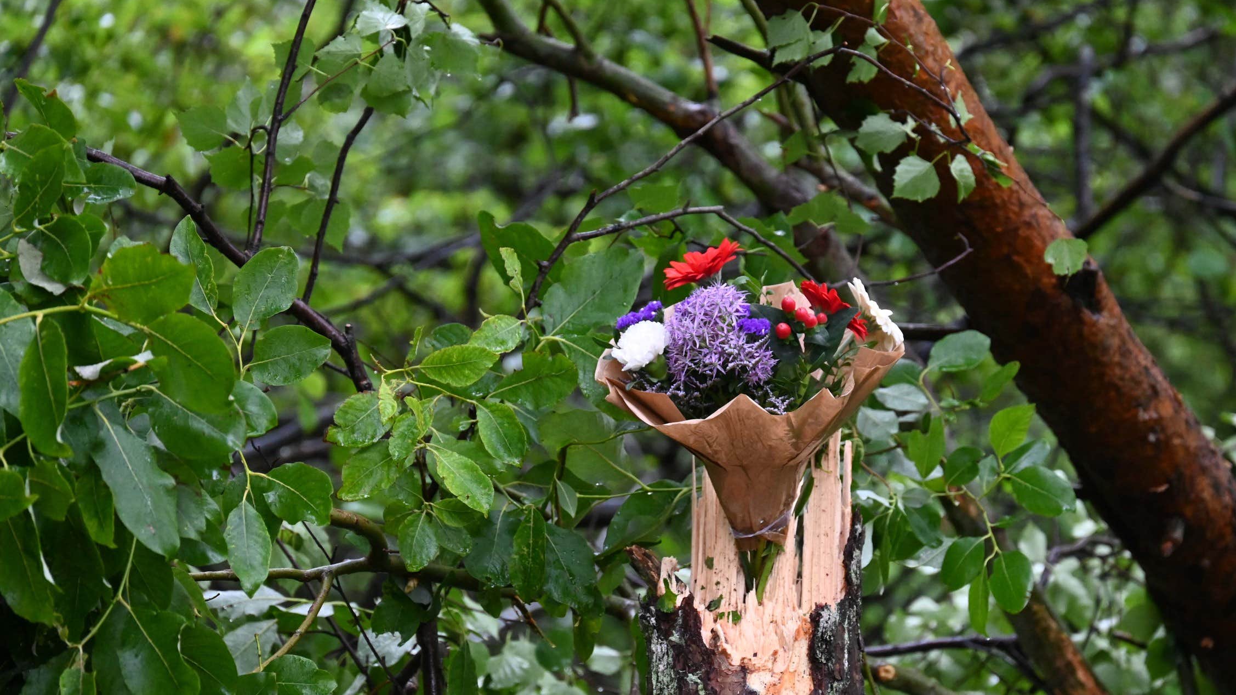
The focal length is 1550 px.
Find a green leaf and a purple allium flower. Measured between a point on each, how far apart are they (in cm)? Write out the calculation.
Green leaf: pixel (134, 479), depth ≈ 127.9 cm
Purple allium flower: pixel (715, 341), depth ≈ 147.8 cm
Difference in the image plane ≈ 49.2 cm
Depth difference = 147.8 - 127.9 = 19.9 cm
Straight-line distance = sqrt(difference in the image plane^2 + depth difference^2) = sqrt(49.2^2 + 19.9^2) = 53.1 cm
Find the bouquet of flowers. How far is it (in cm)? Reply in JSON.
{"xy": [750, 379], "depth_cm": 149.0}
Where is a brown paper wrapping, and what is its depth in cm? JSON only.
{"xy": [755, 437], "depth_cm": 145.8}
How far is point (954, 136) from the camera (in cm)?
197.1
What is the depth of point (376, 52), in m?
1.86
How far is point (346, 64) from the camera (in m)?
1.84
